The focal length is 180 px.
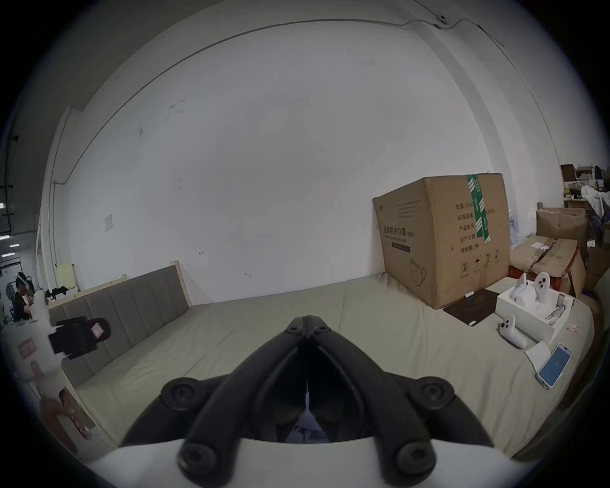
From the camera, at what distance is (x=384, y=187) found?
108.8cm

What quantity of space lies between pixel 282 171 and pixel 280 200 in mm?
199

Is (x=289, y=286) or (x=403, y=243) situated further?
(x=289, y=286)

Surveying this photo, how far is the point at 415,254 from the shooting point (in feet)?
2.251

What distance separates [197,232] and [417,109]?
196.6 centimetres

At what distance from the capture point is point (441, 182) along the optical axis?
49.5 centimetres

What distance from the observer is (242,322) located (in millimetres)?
816

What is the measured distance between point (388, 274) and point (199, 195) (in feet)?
4.710

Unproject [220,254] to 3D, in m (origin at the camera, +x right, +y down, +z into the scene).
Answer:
(-0.598, 0.076, 1.189)

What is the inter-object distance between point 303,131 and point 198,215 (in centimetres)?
95.9

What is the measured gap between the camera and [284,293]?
1.161 meters

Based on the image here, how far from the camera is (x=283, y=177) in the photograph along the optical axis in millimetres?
1118

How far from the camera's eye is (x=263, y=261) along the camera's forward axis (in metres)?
1.178

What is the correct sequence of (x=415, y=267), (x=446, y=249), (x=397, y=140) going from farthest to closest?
(x=397, y=140), (x=415, y=267), (x=446, y=249)

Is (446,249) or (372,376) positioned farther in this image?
(446,249)

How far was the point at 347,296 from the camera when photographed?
89.4 cm

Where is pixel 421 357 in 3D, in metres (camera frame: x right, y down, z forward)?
(0.314, 0.306, 0.356)

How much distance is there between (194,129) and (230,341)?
5.096ft

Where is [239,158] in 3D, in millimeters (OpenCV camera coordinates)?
(-458, -597, 1116)

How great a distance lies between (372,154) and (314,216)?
23.12 inches

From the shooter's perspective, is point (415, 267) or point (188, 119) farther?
point (188, 119)

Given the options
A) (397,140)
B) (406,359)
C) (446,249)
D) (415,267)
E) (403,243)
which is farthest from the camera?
(397,140)

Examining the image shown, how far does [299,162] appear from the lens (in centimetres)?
110.3
